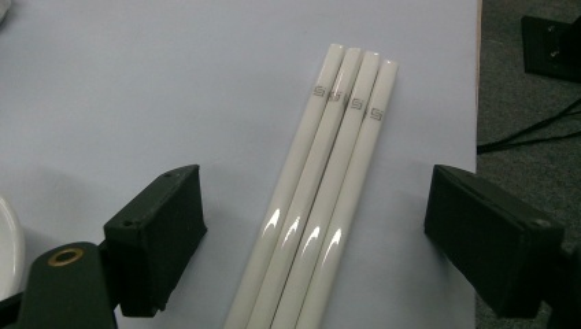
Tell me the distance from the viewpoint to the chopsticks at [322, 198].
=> It's 0.103 m away.
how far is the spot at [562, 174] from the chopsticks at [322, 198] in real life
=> roughly 1.118 m
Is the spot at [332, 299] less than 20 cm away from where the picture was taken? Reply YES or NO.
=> YES
